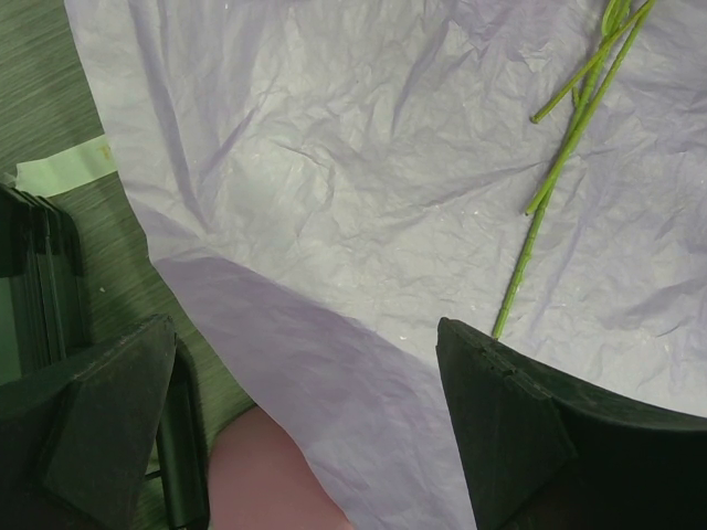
### Are the camera and the spot at (666, 102) separated by more than 6 in? Return a boolean.
True

### Distance, the spot at (626, 235) to the spot at (346, 220)? (Unit: inches)
Around 8.2 in

### What's the range from the camera to the spot at (351, 72)? (Unit: inches)
Around 12.1 in

### depth from camera for the spot at (626, 235)
(Unit: inches)
Around 14.3 in

